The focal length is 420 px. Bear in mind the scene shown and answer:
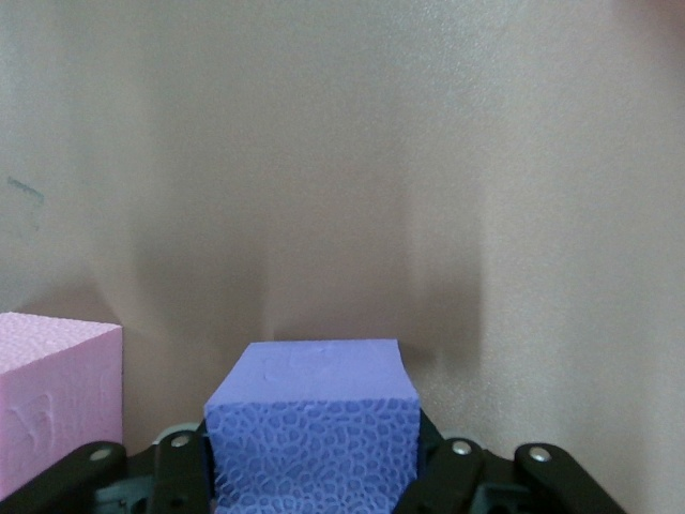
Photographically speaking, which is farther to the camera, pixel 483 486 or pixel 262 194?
pixel 262 194

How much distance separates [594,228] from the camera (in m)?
0.154

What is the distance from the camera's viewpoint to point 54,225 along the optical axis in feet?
0.612

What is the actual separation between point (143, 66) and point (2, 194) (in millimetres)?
90

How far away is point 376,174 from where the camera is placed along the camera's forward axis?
16.4 centimetres

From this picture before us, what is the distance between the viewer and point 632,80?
14.7 cm

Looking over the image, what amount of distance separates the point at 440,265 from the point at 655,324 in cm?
8.3

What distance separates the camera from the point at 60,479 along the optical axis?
3.82 inches

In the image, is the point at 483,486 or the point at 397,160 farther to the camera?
the point at 397,160

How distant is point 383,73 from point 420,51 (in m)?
0.016

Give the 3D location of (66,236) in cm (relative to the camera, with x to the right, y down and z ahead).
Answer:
(-12.6, -1.2, 18.6)

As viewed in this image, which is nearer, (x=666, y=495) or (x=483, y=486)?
(x=483, y=486)

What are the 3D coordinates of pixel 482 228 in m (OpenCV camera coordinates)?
(0.053, -0.013, 0.160)

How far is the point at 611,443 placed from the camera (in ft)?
0.529

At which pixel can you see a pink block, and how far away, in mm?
(54, 401), 153 mm

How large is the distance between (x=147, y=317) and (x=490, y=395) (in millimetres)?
151

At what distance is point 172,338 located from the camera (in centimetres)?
18.4

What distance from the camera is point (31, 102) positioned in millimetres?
181

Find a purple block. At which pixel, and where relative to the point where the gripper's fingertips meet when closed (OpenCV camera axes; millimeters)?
(310, 423), offset (1, -18, -50)
